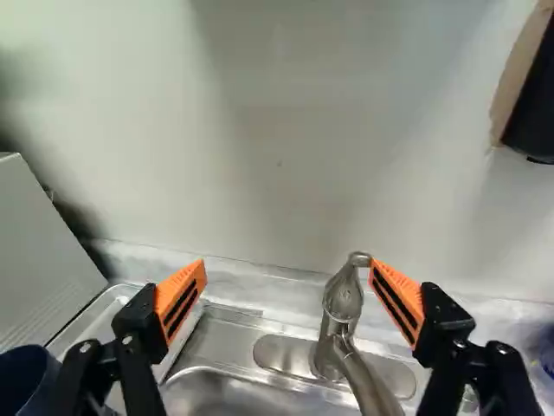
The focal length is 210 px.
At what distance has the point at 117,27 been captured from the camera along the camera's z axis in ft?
0.784

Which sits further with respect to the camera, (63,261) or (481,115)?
(63,261)

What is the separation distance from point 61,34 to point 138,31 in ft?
0.416

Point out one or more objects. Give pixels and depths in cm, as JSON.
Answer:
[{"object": "tap", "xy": [344, 299], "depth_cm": 24.0}]

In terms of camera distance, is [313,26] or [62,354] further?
[62,354]

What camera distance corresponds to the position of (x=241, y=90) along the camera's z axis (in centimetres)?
25.0

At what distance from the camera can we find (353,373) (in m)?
0.192

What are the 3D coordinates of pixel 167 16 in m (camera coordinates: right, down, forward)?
(-0.130, -0.222, 0.224)

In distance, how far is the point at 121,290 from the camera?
461 millimetres

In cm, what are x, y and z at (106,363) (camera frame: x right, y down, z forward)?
(-8.8, 7.3, 10.0)

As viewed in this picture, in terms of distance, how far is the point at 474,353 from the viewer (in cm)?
9.7

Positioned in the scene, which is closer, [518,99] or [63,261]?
[518,99]

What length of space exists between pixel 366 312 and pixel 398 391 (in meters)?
0.116

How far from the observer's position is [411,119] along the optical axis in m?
0.228

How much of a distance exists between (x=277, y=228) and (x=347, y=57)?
24.6cm

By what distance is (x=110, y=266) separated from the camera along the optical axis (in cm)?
48.1

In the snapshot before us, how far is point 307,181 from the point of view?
29.6cm

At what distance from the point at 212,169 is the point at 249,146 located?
2.96 inches
